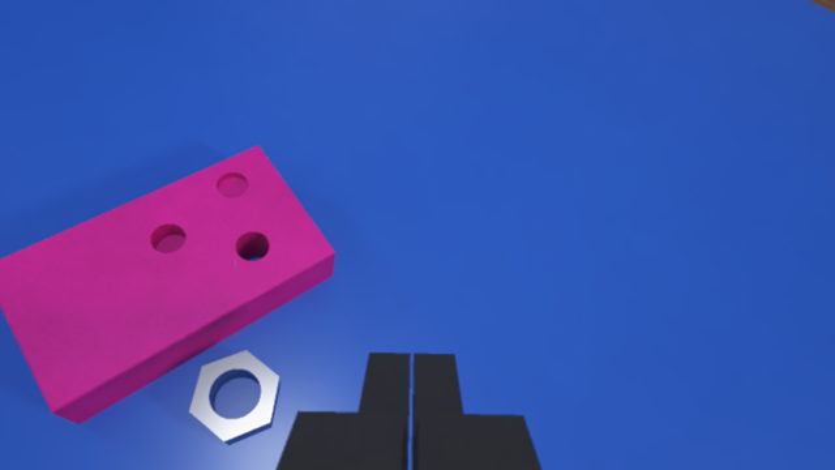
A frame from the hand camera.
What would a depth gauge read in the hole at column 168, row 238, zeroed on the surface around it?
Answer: 0.9 centimetres
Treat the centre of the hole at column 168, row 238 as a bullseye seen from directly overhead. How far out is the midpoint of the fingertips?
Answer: 9.6 centimetres
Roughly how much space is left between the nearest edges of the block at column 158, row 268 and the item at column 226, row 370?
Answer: 0.9 centimetres
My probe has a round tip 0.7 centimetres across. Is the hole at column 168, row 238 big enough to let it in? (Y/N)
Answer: Y
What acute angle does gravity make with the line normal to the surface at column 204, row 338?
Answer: 90°
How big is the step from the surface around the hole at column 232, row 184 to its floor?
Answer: 0.4 centimetres
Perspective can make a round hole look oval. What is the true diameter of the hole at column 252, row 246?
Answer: 1.2 centimetres
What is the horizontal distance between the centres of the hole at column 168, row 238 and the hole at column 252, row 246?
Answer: 2.9 centimetres
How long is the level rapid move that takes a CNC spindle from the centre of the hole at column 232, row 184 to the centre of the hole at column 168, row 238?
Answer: 3.0 centimetres
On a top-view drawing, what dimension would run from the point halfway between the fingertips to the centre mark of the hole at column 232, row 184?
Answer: 9.9 centimetres
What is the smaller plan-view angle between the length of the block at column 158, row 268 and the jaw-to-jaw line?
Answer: 38°
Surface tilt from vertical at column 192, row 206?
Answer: 90°
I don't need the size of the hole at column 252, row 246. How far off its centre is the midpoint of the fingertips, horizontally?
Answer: 7.3 centimetres
